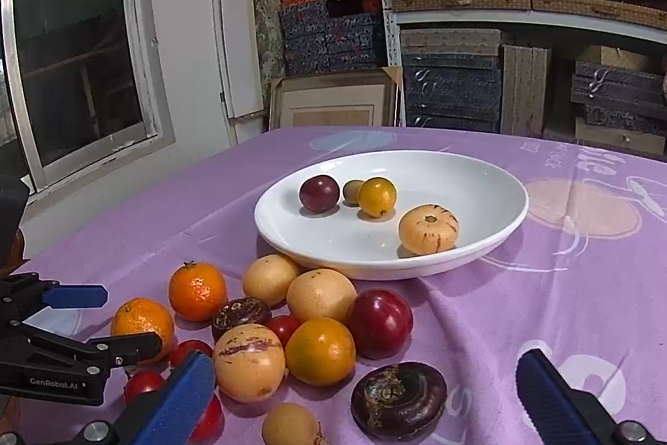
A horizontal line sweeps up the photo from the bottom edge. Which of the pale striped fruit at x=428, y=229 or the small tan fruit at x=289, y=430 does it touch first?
The small tan fruit
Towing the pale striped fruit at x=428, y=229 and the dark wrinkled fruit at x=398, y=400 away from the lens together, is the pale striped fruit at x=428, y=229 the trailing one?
No
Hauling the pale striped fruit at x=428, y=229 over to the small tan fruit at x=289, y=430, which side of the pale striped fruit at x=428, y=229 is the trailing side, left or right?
Right
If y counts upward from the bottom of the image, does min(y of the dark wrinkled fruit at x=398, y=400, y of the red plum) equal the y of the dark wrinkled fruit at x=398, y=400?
Yes
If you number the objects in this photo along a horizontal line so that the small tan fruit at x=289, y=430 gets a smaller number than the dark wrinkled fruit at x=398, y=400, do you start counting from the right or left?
Left
